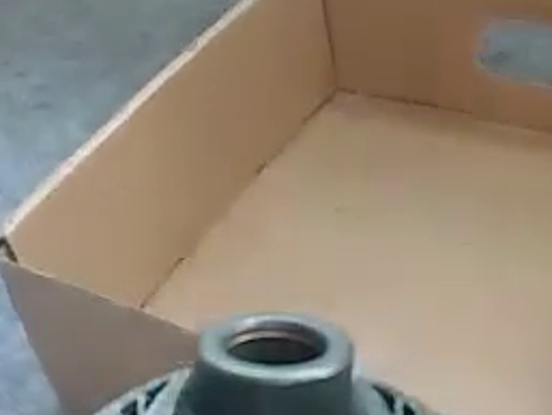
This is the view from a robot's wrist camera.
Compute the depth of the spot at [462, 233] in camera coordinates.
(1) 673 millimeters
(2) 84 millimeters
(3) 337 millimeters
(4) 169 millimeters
3
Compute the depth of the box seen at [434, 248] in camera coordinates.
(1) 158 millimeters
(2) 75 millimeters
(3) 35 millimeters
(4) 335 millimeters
4
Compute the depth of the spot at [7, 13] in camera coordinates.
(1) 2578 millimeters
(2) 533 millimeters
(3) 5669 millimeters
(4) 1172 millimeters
2
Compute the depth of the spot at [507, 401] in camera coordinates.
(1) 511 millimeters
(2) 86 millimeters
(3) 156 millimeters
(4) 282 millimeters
4
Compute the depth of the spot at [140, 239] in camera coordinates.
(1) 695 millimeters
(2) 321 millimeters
2
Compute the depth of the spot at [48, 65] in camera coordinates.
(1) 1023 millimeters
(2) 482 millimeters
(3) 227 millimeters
2
